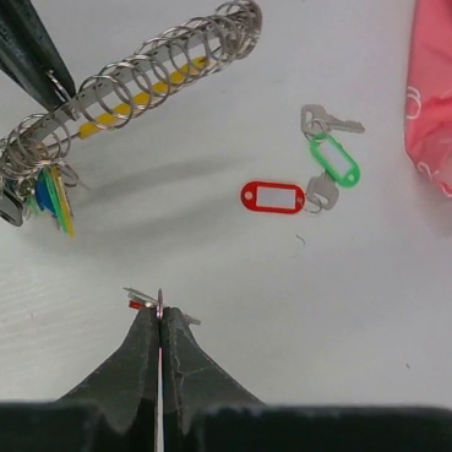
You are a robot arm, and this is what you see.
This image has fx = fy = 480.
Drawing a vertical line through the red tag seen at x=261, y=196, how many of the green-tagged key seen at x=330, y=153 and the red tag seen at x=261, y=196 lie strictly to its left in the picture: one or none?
none
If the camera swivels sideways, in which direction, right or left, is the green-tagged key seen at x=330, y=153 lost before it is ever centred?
left
